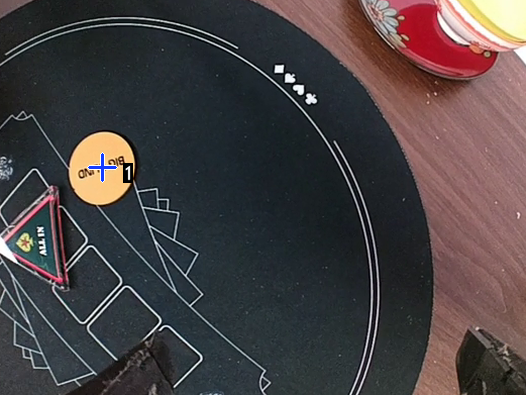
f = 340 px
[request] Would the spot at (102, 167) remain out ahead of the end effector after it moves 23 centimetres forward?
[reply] no
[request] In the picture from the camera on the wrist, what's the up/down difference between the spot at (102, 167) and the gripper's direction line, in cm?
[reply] About 1.2 centimetres up.
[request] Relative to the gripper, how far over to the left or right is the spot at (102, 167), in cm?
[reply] It comes to 14.1 centimetres to the left.
